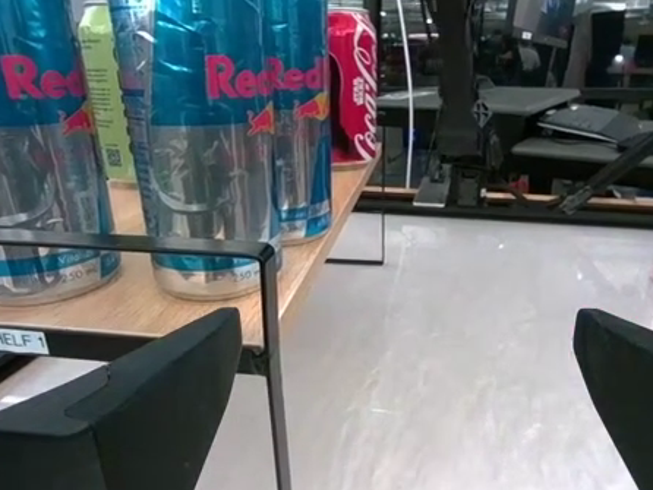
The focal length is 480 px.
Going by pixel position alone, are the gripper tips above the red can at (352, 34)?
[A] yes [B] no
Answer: B
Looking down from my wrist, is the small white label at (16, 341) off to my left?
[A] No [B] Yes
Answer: B
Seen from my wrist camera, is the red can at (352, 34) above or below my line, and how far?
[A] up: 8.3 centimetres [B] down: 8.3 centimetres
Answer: A
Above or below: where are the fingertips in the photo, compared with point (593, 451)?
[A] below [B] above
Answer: B
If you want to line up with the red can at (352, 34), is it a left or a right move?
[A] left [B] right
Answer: A
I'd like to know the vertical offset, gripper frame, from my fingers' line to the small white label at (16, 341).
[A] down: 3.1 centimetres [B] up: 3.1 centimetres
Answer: A
